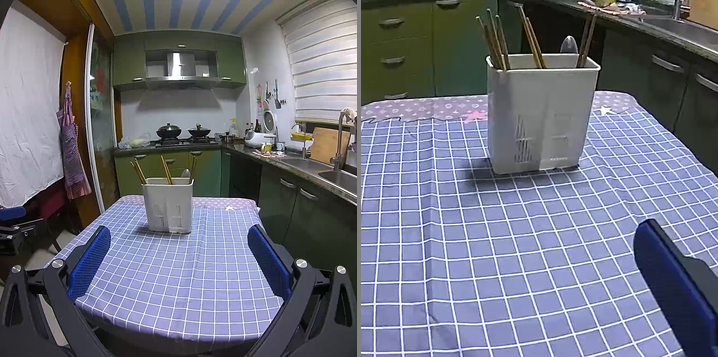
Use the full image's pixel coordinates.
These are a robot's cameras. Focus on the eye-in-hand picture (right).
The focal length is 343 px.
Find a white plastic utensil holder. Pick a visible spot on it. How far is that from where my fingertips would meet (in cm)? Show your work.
Where the fingertips would meet: pixel (491, 218), depth: about 13.1 cm
White plastic utensil holder: pixel (541, 115), depth: about 45.3 cm
Forward = object depth - fingertip depth = 45.3 - 13.1 = 32.2 cm
Right of the fingertips: about 6.7 cm
Down from the fingertips: about -5.3 cm
Distance = sqrt(forward^2 + right^2 + down^2) = sqrt(32.2^2 + 6.7^2 + (-5.3)^2) = 33.3 cm
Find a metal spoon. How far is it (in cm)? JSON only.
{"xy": [569, 46], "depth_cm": 47.8}
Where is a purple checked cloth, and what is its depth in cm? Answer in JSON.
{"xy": [524, 254], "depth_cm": 36.6}
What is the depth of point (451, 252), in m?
0.366
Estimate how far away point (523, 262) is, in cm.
35.6
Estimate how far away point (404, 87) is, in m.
1.980
